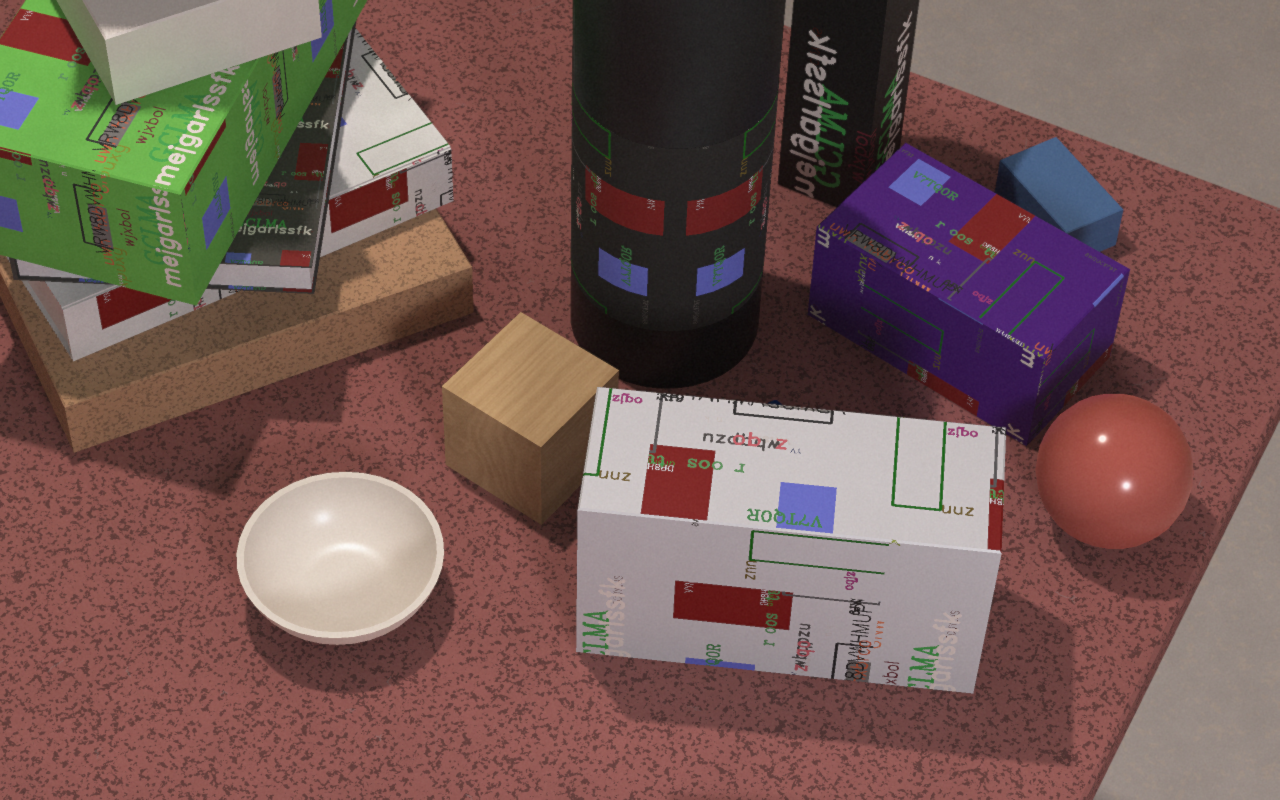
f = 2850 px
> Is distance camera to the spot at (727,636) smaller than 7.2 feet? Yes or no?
Yes.
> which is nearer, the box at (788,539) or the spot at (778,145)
Looks like the box at (788,539).
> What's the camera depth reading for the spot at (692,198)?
It's about 3.9 feet away.
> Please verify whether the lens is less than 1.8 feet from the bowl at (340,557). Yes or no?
No.
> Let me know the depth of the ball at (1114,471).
That's 3.9 feet.
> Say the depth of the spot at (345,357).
About 4.3 feet from the camera.
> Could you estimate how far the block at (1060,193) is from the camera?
Maybe 4.4 feet.
